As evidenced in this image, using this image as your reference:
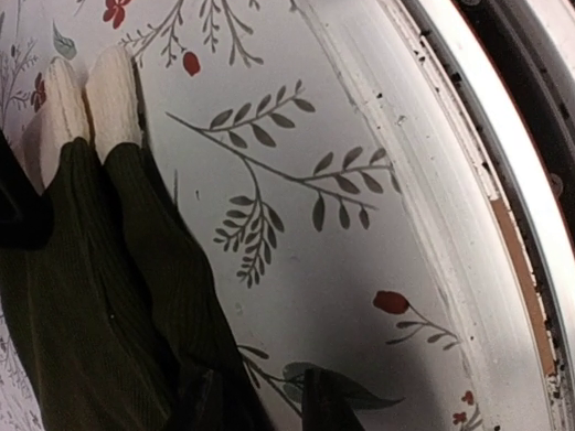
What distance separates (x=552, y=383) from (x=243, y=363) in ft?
0.291

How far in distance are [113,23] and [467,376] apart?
0.161 m

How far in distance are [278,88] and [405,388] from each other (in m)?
0.085

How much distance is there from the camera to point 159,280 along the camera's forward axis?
0.107m

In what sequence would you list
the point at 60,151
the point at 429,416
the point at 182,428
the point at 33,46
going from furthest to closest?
the point at 33,46 → the point at 60,151 → the point at 429,416 → the point at 182,428

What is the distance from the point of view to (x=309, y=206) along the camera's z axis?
0.094 metres

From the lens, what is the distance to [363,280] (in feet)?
0.297

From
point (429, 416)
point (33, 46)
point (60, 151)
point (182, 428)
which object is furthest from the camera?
point (33, 46)

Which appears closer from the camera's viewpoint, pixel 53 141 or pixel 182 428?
pixel 182 428

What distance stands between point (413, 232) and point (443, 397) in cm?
4.5

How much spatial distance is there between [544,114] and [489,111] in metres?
0.017

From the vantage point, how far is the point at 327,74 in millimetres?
88

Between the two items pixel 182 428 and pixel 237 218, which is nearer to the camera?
pixel 182 428

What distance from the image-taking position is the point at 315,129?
0.299 ft

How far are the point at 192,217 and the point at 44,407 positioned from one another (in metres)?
0.136

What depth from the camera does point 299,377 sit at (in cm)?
10.2

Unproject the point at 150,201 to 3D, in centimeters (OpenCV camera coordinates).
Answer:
(-4.1, -0.4, 10.7)

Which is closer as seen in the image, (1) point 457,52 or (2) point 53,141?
(1) point 457,52

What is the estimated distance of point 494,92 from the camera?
81 millimetres

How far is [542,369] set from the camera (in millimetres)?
76

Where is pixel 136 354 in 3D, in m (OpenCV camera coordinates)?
(-0.047, 0.045, 0.107)

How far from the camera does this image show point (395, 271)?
0.087m

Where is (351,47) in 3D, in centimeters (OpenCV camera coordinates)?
(1.6, -4.1, 8.5)
